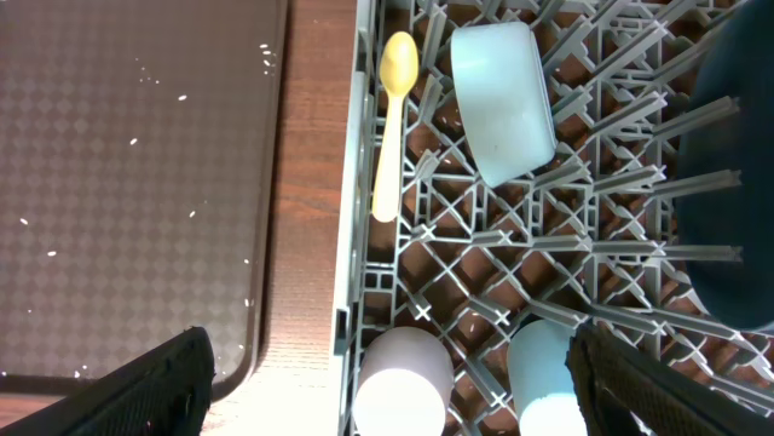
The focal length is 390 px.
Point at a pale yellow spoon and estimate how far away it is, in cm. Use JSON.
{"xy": [399, 70], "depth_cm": 33.0}
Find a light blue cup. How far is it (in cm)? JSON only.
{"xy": [496, 56], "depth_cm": 24.6}
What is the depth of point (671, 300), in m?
0.336
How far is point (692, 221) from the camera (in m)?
0.315
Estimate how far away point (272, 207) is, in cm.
35.8
